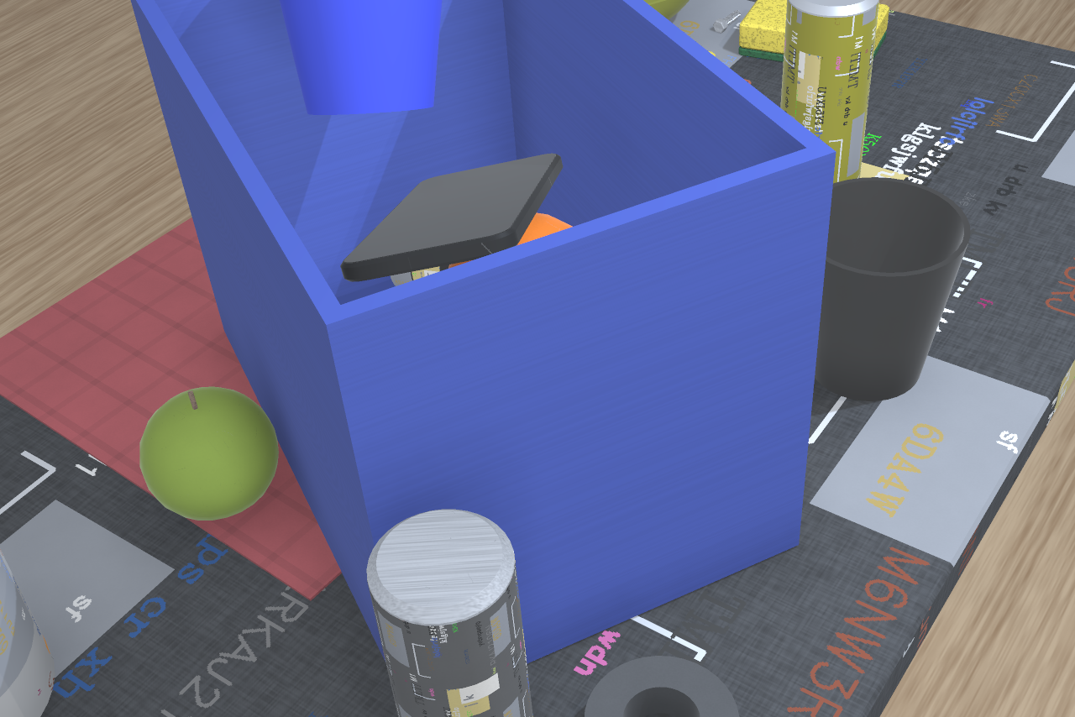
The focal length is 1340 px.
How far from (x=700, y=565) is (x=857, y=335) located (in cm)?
15.2

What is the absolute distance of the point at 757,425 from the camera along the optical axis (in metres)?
0.573

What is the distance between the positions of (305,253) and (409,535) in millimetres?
107

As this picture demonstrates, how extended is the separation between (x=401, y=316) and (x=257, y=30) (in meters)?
0.296

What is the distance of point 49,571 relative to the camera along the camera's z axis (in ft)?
2.171

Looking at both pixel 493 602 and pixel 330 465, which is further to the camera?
pixel 330 465

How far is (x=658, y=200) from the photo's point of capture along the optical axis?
0.481m

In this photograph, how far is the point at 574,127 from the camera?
0.703 m

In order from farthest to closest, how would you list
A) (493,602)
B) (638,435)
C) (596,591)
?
(596,591) → (638,435) → (493,602)

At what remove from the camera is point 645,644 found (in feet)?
1.987

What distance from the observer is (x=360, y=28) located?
2.006 ft

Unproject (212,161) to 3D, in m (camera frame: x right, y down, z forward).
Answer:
(-0.138, -0.084, 0.571)

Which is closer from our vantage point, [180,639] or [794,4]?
[180,639]

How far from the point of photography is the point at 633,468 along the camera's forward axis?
553 millimetres

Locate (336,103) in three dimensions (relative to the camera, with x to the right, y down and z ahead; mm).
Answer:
(-94, -119, 627)

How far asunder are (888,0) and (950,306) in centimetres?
183.8

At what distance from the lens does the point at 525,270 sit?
18.28 inches
